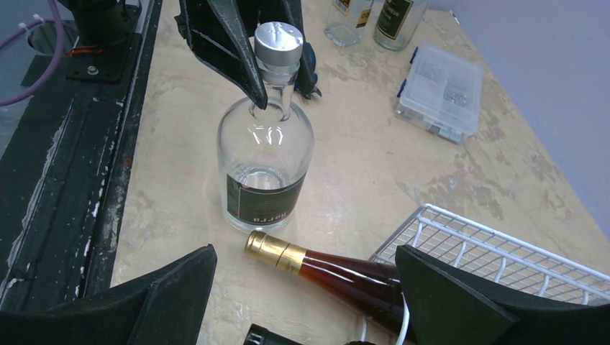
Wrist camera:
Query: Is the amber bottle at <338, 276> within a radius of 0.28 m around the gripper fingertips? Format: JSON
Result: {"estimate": true}
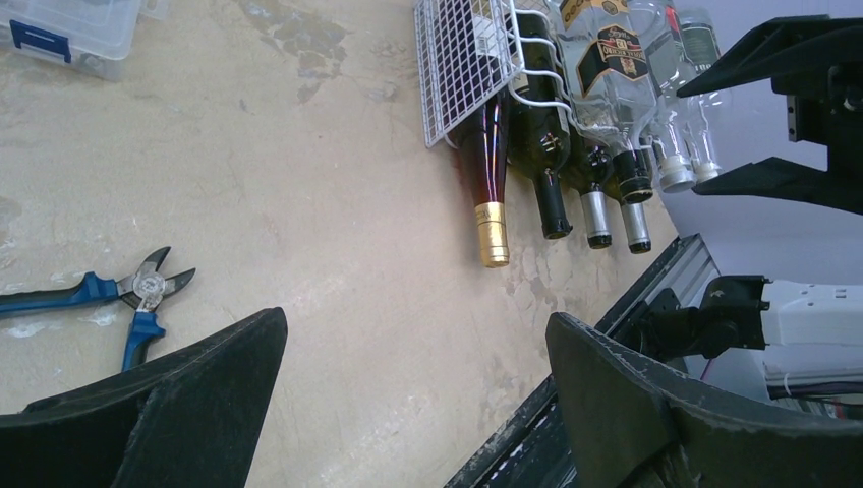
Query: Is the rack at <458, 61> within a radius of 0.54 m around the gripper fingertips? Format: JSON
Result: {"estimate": true}
